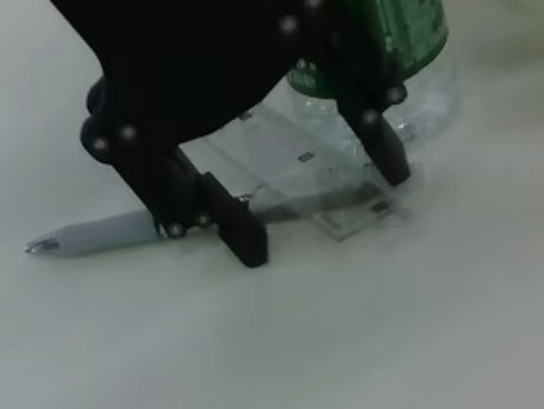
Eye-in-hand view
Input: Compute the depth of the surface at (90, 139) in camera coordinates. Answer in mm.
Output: 352 mm
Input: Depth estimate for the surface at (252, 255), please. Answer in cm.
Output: 39.4 cm
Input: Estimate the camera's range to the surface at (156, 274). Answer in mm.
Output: 410 mm
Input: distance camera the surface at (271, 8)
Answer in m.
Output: 0.331 m
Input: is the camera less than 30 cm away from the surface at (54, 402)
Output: Nope
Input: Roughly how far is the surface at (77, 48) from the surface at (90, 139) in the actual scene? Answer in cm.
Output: 22.4 cm
